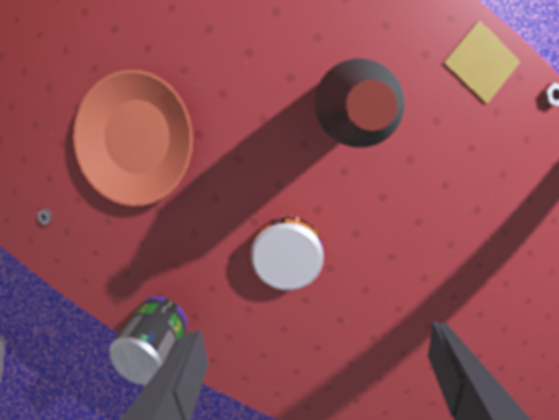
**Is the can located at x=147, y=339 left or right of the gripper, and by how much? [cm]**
19.3cm to the left.

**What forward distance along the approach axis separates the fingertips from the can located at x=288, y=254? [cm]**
The can located at x=288, y=254: 29.4cm.

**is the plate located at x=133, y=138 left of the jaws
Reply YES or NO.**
YES

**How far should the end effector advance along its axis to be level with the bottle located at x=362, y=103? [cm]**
About 11.6cm.

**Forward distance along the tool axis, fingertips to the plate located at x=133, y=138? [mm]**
Around 333mm to go.

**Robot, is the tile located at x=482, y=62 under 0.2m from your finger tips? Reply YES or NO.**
NO

